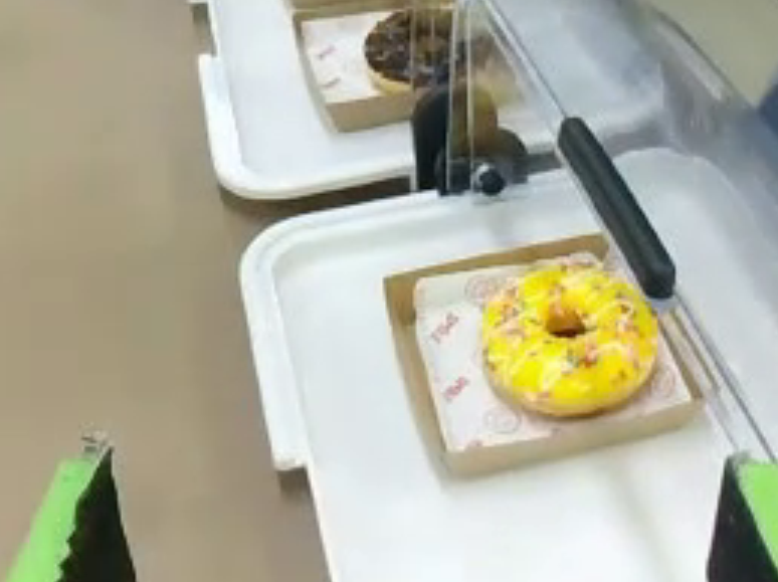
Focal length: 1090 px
Any idea how wide the yellow donut is, in cm?
9.2 cm

The cardboard tray at (580, 435) to the cardboard box at (499, 441), how far, in cm?
4.2 cm

What's the depth to the cardboard box at (499, 441), in cm?
53.8 cm

